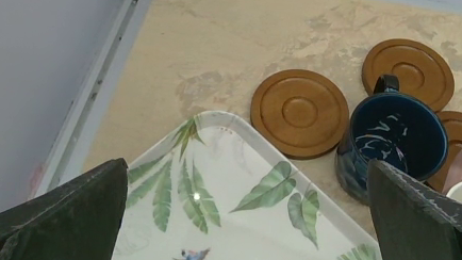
Question: For a grab at the centre of this view, which way would the grab be too far relative to the navy cup, right or left?
[1] right
[2] left
Answer: [2]

Question: To find the navy cup in a copy of this photo flipped top-to-bottom, should you look on the right or left?
[1] left
[2] right
Answer: [2]

